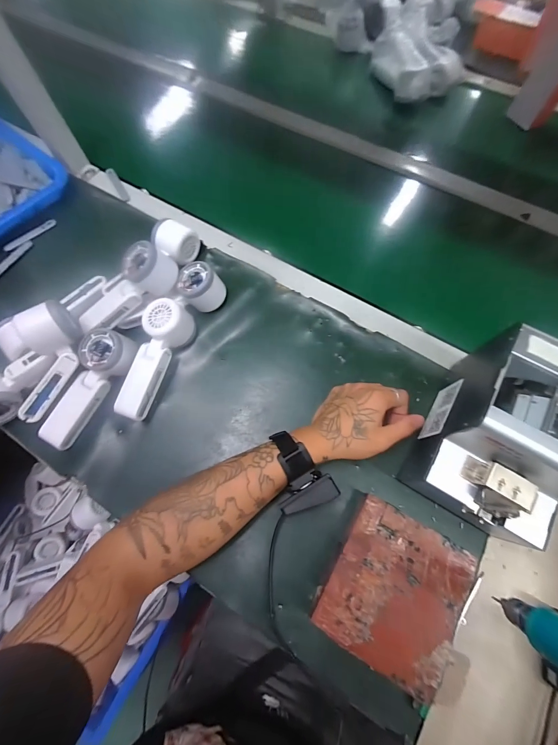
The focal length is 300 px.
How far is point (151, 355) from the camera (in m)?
0.39
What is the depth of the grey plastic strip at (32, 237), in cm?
51.8
